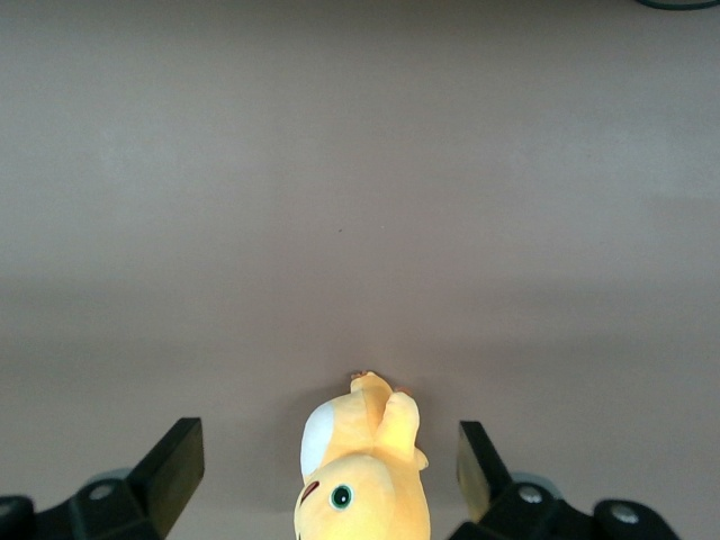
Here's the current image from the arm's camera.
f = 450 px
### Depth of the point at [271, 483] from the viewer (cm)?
Around 57.1 cm

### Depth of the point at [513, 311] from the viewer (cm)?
Around 54.2 cm

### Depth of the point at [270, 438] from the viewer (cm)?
Around 56.4 cm

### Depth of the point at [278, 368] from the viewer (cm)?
Around 55.3 cm

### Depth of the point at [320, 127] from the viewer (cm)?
Around 51.9 cm

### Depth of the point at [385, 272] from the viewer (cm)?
Around 53.7 cm

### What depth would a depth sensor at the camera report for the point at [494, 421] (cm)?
Around 57.6 cm

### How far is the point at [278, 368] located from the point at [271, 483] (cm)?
Around 15.1 cm

